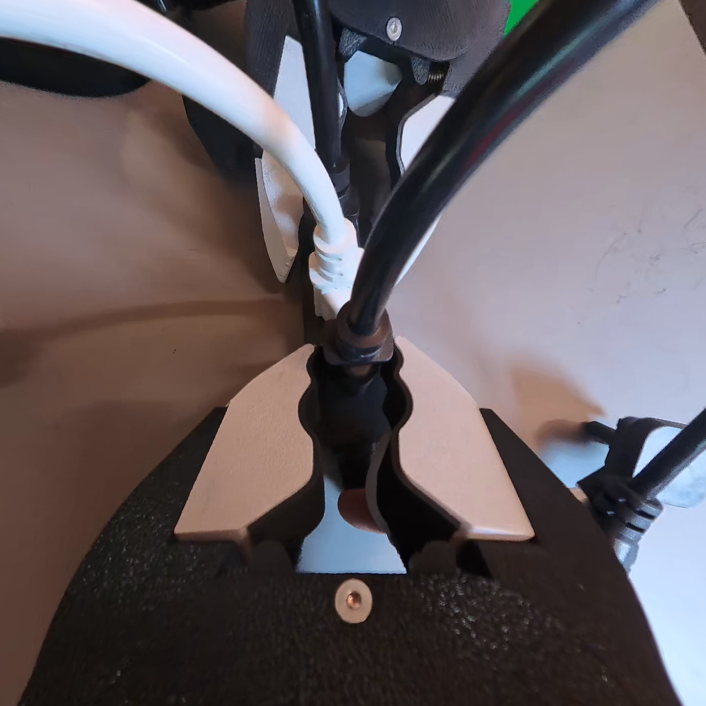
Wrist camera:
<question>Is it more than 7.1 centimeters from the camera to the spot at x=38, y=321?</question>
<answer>yes</answer>
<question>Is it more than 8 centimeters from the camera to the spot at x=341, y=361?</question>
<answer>yes</answer>
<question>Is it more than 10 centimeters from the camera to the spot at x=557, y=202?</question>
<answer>yes</answer>
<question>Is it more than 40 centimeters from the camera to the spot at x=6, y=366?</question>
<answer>no</answer>
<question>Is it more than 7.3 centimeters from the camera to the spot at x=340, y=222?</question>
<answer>yes</answer>
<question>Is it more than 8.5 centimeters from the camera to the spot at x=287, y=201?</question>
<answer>yes</answer>
